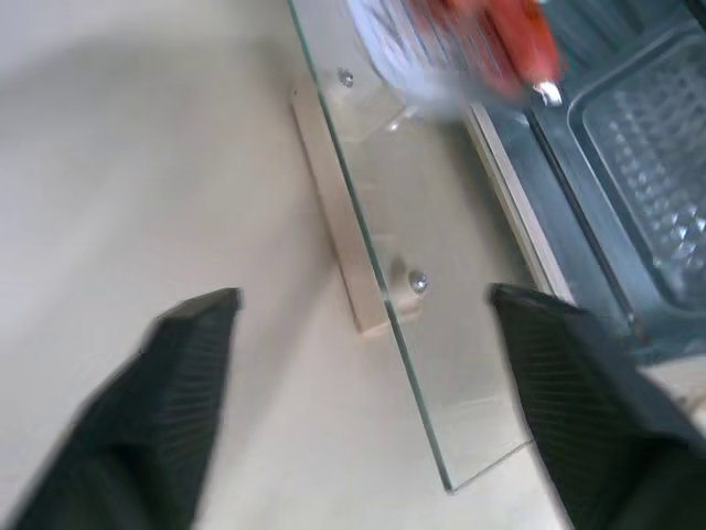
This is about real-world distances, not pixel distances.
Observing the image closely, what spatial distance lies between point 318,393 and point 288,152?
121 millimetres

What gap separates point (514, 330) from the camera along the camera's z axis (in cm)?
8.9

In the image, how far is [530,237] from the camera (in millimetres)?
247

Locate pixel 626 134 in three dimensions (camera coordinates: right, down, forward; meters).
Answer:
(0.216, -0.101, 0.334)

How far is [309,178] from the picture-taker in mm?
224

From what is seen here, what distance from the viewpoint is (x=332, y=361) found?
0.185m

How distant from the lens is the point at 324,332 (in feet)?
0.623

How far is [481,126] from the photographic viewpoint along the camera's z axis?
10.42 inches

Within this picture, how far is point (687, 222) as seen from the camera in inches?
11.93

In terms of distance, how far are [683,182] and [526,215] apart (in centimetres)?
14.9

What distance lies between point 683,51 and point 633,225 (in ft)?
0.424

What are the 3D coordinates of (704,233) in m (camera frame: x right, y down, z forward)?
(0.245, -0.021, 0.295)

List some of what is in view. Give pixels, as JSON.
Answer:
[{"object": "door", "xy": [425, 363]}]

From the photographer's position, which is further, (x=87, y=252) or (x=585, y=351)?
(x=87, y=252)

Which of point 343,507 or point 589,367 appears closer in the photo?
point 589,367

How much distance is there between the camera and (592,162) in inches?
13.45

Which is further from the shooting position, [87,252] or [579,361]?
[87,252]
